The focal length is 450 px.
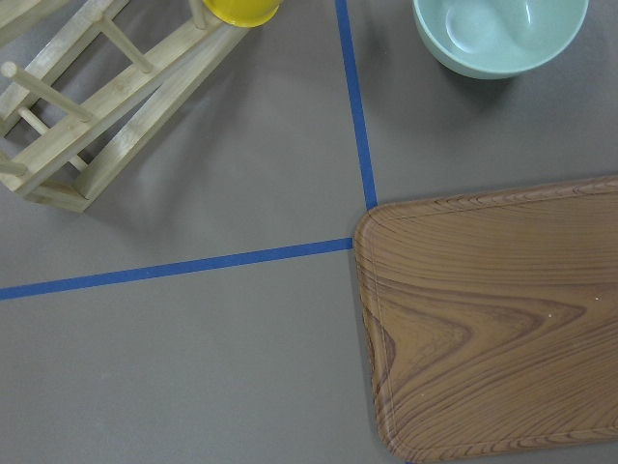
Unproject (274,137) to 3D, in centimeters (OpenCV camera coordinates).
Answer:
(-3.1, -8.7, 40.2)

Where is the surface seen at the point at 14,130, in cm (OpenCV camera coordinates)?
(-27.1, -9.5, 41.0)

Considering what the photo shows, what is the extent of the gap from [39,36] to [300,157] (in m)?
0.27

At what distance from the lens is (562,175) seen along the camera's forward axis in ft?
1.28

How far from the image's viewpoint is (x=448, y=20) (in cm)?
39.5

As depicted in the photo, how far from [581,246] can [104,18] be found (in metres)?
0.39

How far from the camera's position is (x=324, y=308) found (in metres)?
0.39

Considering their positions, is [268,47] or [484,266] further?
[268,47]

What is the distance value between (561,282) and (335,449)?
23.6cm

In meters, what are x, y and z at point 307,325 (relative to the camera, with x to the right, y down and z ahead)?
(-0.002, 0.079, 0.390)

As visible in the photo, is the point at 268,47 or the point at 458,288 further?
the point at 268,47

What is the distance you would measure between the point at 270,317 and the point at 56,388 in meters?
0.20

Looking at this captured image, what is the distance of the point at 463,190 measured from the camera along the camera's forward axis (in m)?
0.39

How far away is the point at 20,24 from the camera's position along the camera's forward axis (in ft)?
1.12

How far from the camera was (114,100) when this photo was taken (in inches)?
12.92

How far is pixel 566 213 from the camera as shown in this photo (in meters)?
0.38

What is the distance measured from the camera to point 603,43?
39.5cm

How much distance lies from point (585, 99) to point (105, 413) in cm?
50.2

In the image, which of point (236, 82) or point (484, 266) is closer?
point (484, 266)

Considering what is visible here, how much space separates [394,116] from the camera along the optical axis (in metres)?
0.40

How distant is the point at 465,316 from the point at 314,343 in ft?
0.43
